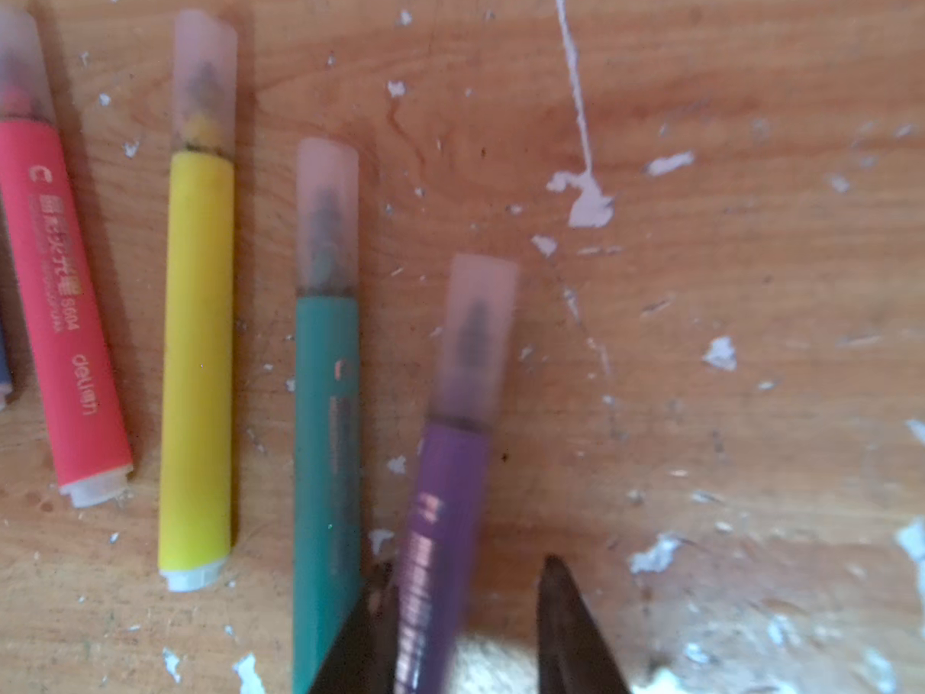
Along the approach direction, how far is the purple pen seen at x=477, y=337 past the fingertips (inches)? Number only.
1.9
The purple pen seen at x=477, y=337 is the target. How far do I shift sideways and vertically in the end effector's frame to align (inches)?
0.3 right and 0.9 up
